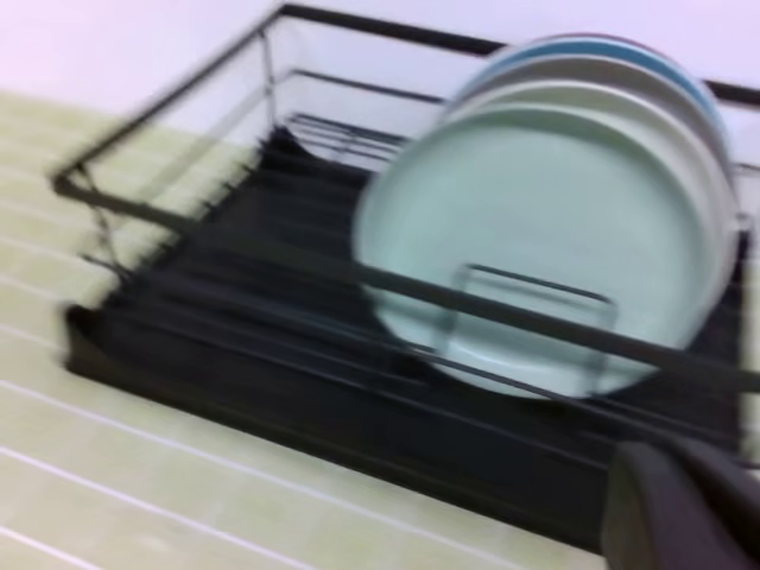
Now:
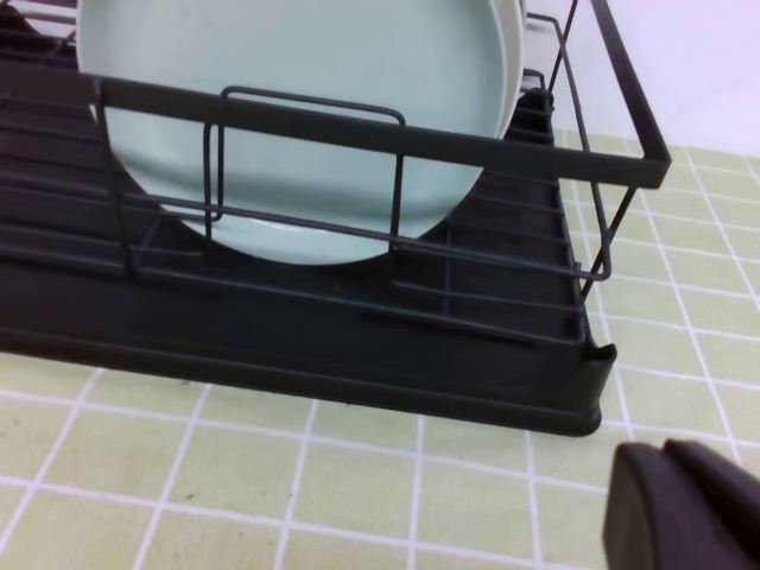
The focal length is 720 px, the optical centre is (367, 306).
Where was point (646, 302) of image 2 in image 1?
out of view
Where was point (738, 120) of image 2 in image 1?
out of view
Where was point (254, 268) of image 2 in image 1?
[466, 395]
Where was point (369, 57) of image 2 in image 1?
[587, 237]
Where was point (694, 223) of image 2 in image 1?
out of view
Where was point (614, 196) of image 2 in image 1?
out of view
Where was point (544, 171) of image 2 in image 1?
[735, 386]
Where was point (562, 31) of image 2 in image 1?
out of view
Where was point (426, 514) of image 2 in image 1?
out of view
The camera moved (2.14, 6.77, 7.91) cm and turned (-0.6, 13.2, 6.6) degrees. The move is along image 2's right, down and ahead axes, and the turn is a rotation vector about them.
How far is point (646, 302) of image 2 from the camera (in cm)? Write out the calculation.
Same point in image 1: out of view, so can't triangulate
Depth by eye ≈ 40.8 cm
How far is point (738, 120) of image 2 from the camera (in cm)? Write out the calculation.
Same point in image 1: out of view, so can't triangulate
Depth by eye ≈ 54.7 cm
